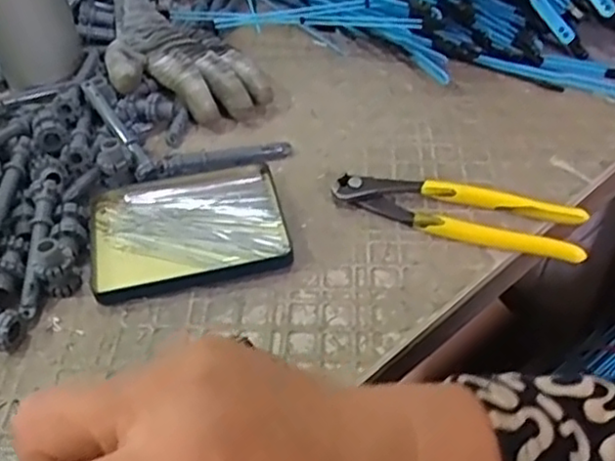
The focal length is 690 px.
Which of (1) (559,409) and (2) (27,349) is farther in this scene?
(2) (27,349)

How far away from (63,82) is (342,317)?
32.2cm

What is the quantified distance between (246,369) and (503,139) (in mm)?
382

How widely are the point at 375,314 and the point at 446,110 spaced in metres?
0.215

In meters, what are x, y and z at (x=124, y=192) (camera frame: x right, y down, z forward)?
(-0.131, -0.027, 0.488)

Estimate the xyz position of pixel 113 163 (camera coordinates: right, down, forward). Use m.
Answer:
(-0.136, -0.047, 0.480)

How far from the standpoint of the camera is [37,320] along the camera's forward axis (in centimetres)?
41.6

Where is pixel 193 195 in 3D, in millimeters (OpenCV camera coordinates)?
(-82, -25, 488)

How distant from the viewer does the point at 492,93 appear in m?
0.568

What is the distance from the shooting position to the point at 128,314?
42.0 cm

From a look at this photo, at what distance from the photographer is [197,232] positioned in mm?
462

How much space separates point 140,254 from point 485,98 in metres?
0.307

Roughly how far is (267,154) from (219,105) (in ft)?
0.217

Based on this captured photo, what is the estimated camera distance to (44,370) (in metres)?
0.394

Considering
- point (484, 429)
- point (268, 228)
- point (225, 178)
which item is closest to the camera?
point (484, 429)

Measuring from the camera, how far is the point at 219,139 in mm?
535

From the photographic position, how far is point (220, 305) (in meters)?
0.424

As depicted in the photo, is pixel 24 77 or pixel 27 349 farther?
pixel 24 77

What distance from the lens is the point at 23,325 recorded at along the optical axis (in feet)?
1.337

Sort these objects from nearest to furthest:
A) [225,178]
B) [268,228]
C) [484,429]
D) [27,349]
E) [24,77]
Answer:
[484,429] < [27,349] < [268,228] < [225,178] < [24,77]

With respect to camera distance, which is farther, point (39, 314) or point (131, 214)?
point (131, 214)

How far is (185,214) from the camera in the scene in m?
0.474

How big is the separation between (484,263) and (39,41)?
384mm
